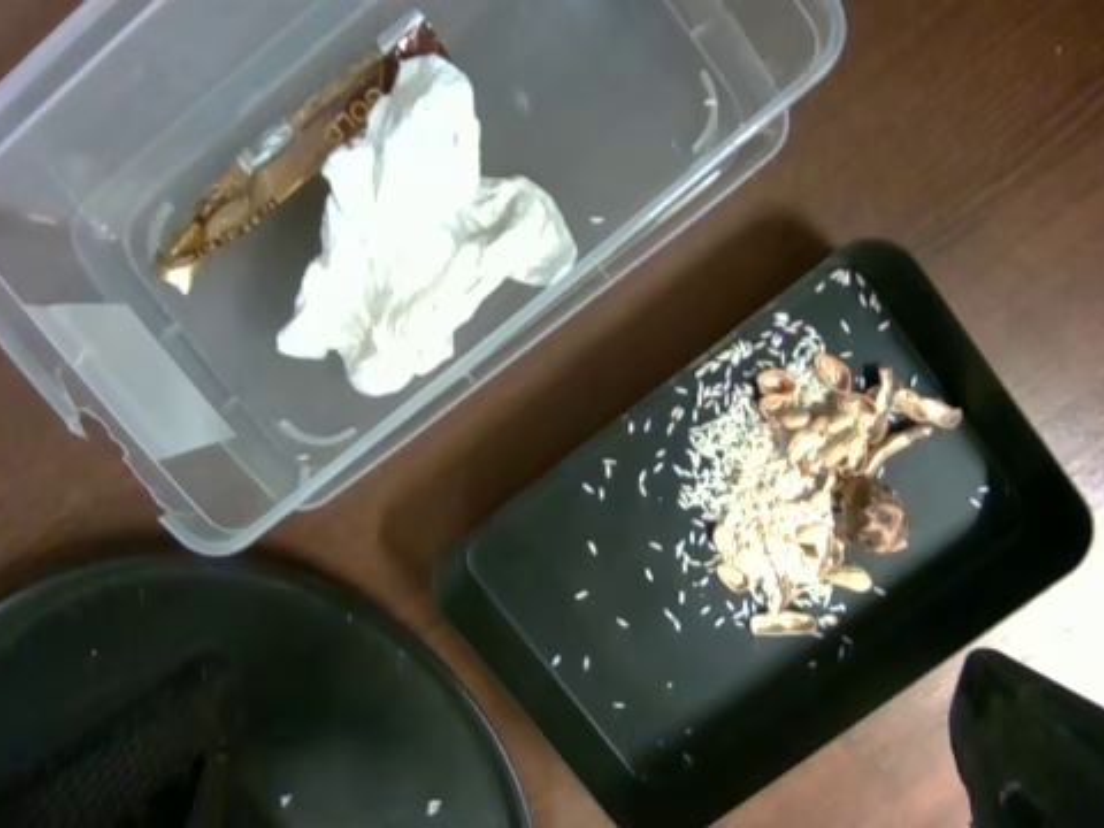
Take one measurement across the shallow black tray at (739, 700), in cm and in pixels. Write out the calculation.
Actual size: about 28.5 cm
Edges: (532, 715), (996, 380)
Size in pixels = sqrt((996 - 532)^2 + (715 - 380)^2) = 572 px
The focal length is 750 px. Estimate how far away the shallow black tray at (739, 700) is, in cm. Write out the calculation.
Distance from the camera = focal length * actual size / size in pixels = 750 * 28.5 / 572 = 37.4 cm
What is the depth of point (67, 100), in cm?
27.3
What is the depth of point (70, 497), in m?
0.39
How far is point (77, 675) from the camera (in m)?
0.40
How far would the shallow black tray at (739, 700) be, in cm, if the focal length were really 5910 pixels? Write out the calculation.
Distance from the camera = focal length * actual size / size in pixels = 5910 * 28.5 / 572 = 294.5 cm
